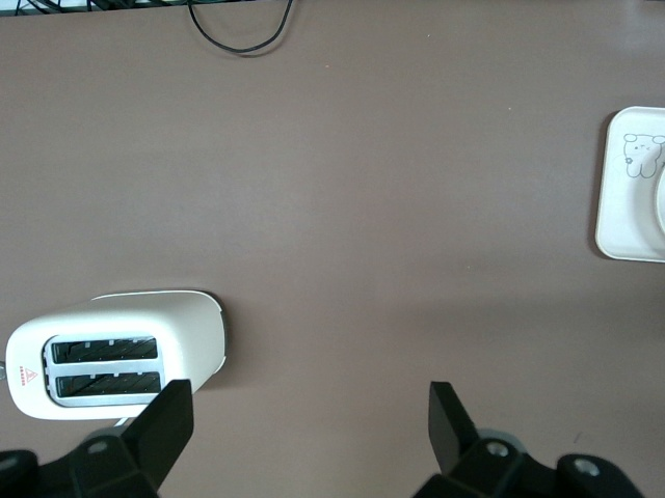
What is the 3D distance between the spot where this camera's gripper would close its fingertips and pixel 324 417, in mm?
506

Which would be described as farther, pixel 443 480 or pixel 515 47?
pixel 515 47

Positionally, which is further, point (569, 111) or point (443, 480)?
point (569, 111)

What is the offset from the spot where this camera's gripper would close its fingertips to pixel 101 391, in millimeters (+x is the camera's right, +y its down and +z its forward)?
(-284, 112, 337)

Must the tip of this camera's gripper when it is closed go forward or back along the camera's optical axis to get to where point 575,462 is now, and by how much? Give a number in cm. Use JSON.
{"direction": "back", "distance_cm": 6.6}

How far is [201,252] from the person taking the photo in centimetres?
62.3

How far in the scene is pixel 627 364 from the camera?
61.0 centimetres

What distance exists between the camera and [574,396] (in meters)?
0.615

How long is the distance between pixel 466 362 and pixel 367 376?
153mm

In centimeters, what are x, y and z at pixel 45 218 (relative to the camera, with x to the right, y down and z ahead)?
(-45.7, -5.5, 62.7)

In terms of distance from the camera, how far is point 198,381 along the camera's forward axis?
51.7 cm

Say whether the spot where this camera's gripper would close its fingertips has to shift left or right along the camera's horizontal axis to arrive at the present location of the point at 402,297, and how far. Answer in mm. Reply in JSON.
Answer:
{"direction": "right", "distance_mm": 112}

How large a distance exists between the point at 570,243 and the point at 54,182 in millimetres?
800

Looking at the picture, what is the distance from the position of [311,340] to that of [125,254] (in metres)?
0.321

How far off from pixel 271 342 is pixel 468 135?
0.435 metres

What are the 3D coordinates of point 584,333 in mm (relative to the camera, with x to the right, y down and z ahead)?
(380, 122, 609)

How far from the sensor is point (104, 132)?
2.023 ft

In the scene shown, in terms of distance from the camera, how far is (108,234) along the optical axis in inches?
24.63

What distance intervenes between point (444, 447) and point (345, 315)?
495 mm

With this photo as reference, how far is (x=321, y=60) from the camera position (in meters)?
0.600

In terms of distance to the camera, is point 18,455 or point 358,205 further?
point 358,205

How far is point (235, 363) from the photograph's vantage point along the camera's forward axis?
0.631 meters

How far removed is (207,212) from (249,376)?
0.867ft

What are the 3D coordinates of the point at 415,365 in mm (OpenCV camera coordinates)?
(123, 174, 621)

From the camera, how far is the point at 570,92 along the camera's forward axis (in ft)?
1.937
